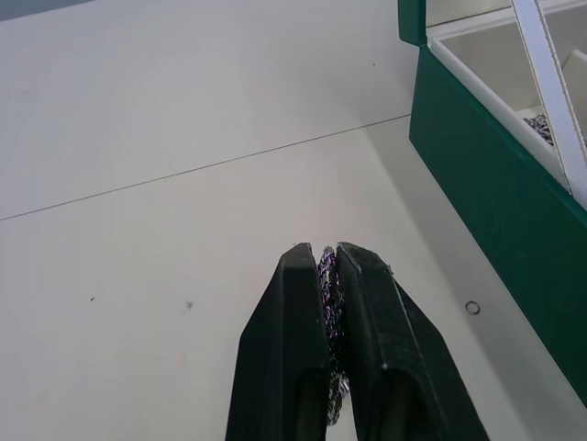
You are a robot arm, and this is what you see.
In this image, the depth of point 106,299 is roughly 7 in.
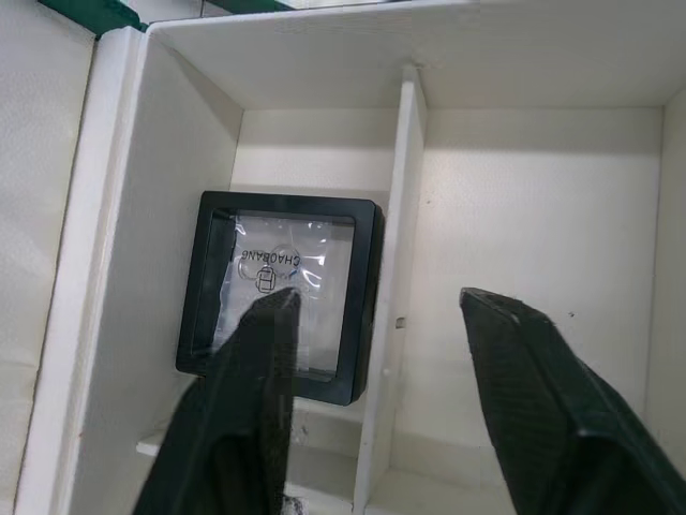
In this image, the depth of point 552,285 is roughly 5 in.
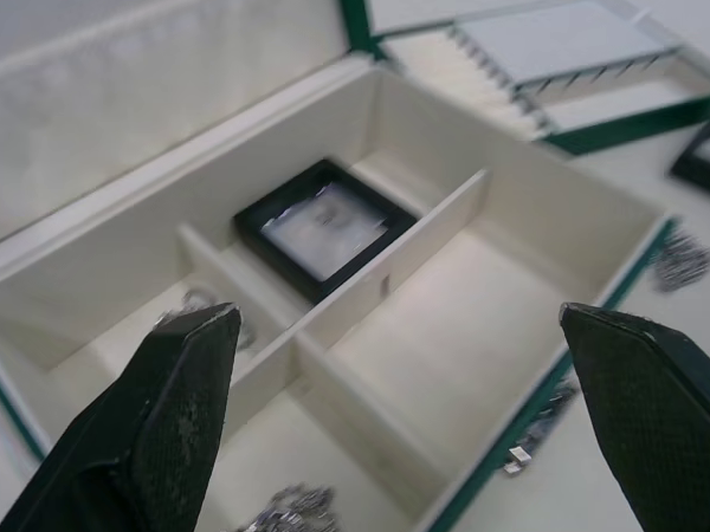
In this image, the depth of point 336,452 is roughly 7 in.
